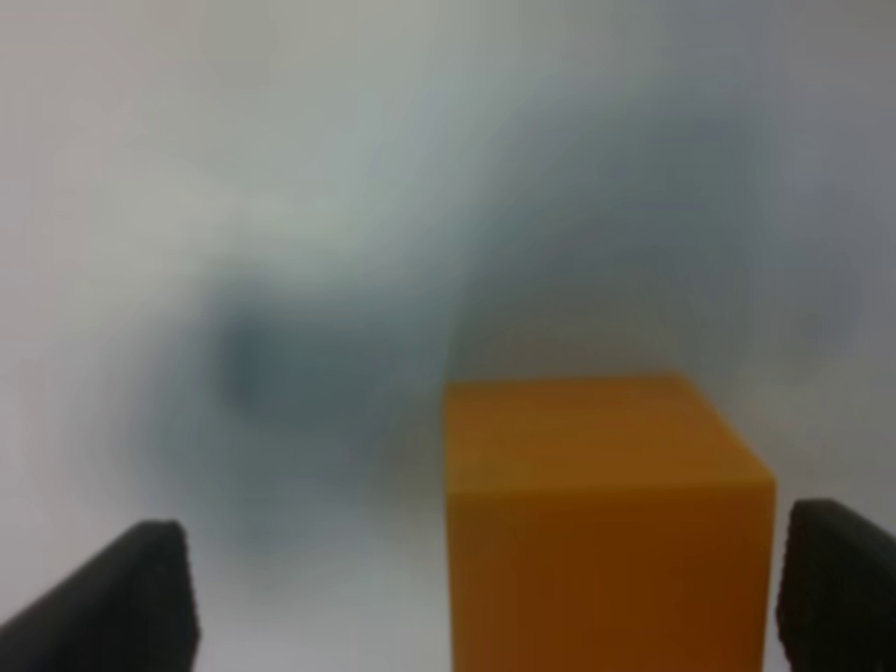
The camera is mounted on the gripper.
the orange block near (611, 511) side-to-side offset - Right: 0.7 in
